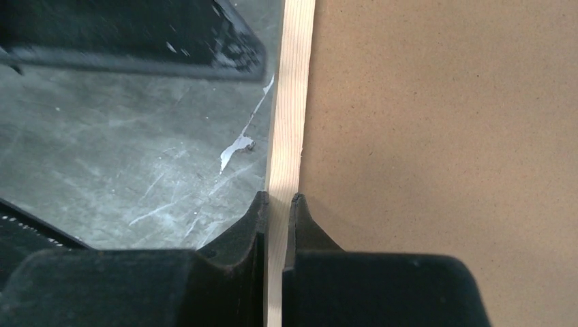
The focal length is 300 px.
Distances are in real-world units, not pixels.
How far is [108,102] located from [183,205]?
0.09 meters

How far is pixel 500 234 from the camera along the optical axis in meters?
0.21

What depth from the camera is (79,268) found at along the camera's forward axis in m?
0.03

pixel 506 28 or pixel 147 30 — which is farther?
pixel 506 28

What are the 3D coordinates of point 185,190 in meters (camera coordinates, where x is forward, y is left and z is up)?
(0.220, 0.081, -0.021)

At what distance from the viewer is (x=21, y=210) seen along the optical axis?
0.22 metres

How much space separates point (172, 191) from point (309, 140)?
0.369ft

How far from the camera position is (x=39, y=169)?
21.7 centimetres

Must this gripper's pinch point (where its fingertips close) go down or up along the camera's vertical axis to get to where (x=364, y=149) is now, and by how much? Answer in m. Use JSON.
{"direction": "up", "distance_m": 0.027}

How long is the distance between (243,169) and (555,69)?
0.23 m

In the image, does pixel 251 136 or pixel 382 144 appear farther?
pixel 251 136

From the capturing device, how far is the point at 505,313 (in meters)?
0.21

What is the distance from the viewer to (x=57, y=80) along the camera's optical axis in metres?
0.21

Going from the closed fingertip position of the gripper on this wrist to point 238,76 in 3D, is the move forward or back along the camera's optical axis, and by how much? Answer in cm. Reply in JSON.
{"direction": "back", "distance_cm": 5.2}

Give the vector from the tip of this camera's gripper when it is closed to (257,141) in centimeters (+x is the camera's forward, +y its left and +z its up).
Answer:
(6.8, 2.1, 3.4)

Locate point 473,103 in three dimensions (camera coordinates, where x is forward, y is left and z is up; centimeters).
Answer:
(19.8, -12.1, 4.0)

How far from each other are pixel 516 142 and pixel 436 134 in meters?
0.06

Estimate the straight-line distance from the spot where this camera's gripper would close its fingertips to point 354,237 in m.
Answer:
0.07

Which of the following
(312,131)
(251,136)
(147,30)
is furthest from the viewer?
(251,136)

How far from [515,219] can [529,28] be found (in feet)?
0.43

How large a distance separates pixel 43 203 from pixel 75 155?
0.149 feet

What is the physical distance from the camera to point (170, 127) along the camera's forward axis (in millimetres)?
215

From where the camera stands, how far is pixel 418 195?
0.652ft

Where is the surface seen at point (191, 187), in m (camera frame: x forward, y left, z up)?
(0.220, 0.077, -0.019)

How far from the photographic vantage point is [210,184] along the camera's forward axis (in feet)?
0.72

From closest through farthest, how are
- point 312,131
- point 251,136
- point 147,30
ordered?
point 147,30 → point 312,131 → point 251,136
